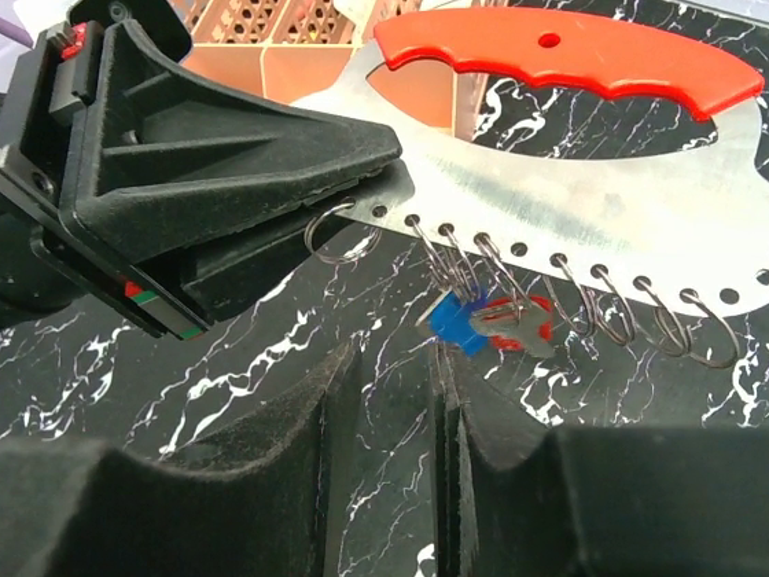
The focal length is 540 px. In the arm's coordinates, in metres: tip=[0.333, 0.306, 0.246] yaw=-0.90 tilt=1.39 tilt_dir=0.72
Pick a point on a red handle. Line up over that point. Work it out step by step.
Red handle: at (609, 58)
Going straight down, the gripper lands at: (486, 482)
Offset right in the picture ≈ 0.067 m
Offset up in the picture ≈ 0.068 m
Picture right, in the arm's axes = (cos(yaw), sin(yaw)) = (cos(-0.90), sin(-0.90)) = (0.622, -0.783)
Picture up, in the arm's axes = (-sin(yaw), cos(yaw)) = (0.783, 0.622)
Move = offset right × picture right + offset up × picture up = 0.067 × (0.622, -0.783) + 0.068 × (0.783, 0.622) = (0.095, -0.010) m
New position = tip + move = (0.333, 0.306) + (0.095, -0.010) = (0.428, 0.296) m
Distance to move = √(0.095² + (-0.010)²) = 0.096 m
Lined up before the move (within 0.02 m)? 0.096 ≥ 0.02, so no
